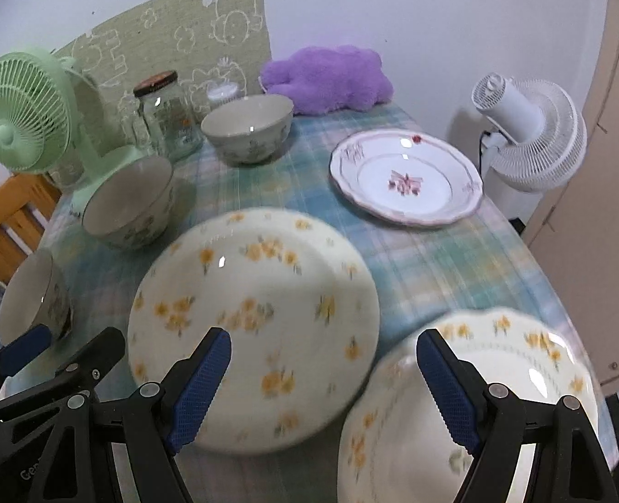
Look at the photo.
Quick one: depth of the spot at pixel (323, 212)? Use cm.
Looking through the camera, the spot at pixel (323, 212) is about 30.2 cm away.

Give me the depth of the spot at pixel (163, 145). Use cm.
The picture puts the spot at pixel (163, 145) at a depth of 37.6 cm.

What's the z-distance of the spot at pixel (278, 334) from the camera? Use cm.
Relative to the camera, the spot at pixel (278, 334) sits at a depth of 21.7 cm.

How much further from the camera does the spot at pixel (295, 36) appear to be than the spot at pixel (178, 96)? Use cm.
The depth of the spot at pixel (295, 36) minus the depth of the spot at pixel (178, 96) comes out to 6.5 cm.

